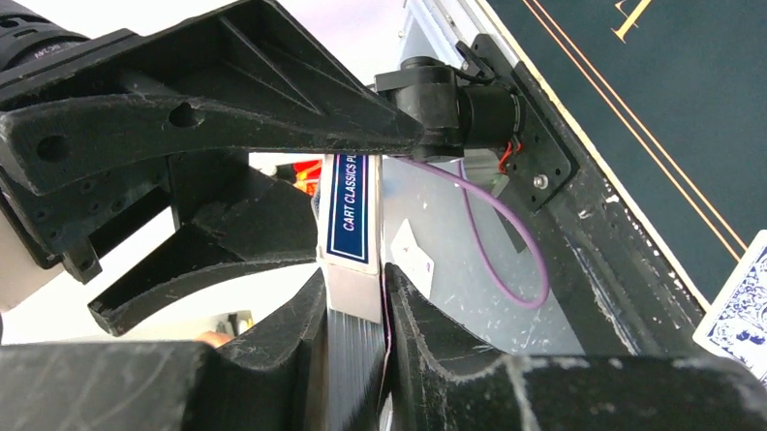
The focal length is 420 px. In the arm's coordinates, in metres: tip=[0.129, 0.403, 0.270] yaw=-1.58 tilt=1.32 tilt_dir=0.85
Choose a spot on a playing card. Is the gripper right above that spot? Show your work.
Playing card: pixel (731, 330)
Going straight down, the gripper lands: right of the image
Offset right in the image ≈ -0.026 m
Offset up in the image ≈ -0.058 m
Image right, in the arm's axes = (cos(yaw), sin(yaw)) = (cos(-1.58), sin(-1.58)) = (-0.009, -1.000)
Image up, in the arm's axes = (-sin(yaw), cos(yaw)) = (1.000, -0.009)
Move = offset right × image right + offset up × image up = -0.026 × (-0.009, -1.000) + (-0.058) × (1.000, -0.009) = (-0.058, 0.027) m
New position = tip + move = (0.129, 0.403) + (-0.058, 0.027) = (0.071, 0.430) m
Distance to move = √((-0.058)² + 0.027²) = 0.064 m
Lined up (within 0.02 m)? 0.064 ≥ 0.02, so no
